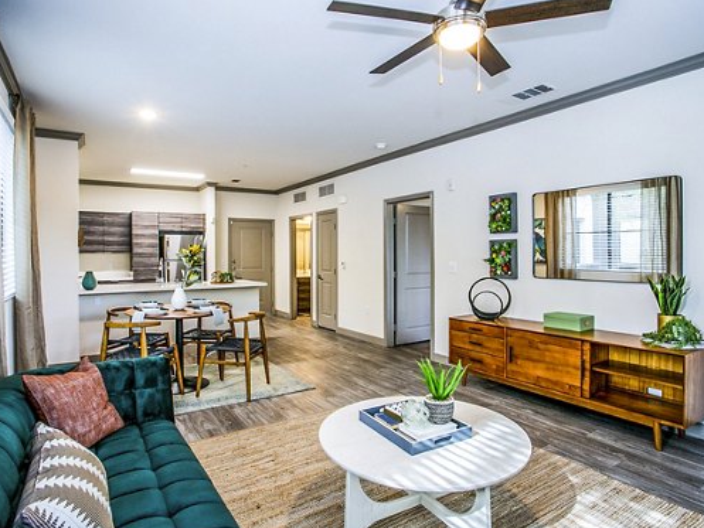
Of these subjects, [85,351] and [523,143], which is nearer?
[523,143]

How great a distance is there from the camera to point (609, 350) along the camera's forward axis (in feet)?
12.0

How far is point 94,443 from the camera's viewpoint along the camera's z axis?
6.84 ft

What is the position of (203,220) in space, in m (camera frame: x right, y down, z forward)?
(-2.91, -0.86, 8.52)

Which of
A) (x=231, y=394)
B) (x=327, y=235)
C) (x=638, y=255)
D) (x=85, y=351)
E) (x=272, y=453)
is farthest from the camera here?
(x=327, y=235)

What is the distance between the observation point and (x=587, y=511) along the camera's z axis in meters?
2.34

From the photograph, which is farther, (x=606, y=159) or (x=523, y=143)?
(x=523, y=143)

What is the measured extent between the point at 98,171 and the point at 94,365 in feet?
19.4

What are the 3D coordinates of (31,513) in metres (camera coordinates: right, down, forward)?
(-0.83, 0.64, 1.12)

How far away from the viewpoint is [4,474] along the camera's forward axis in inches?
51.6

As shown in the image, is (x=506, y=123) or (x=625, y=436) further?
(x=506, y=123)

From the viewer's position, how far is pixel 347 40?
2.87 meters

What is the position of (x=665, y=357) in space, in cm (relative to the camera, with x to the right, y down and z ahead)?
(230, 69, 331)

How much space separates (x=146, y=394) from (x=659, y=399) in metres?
3.54

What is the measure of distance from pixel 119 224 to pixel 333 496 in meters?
7.28

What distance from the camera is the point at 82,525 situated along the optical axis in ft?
3.96

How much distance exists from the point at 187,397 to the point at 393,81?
3.35 m

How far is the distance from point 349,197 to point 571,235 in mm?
3730

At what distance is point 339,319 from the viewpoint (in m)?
7.36

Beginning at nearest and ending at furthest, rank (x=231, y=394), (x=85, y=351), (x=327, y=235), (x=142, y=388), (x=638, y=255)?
(x=142, y=388) < (x=638, y=255) < (x=231, y=394) < (x=85, y=351) < (x=327, y=235)

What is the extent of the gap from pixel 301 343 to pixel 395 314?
4.89 ft

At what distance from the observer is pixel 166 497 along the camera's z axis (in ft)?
5.47

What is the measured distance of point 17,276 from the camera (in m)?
3.41
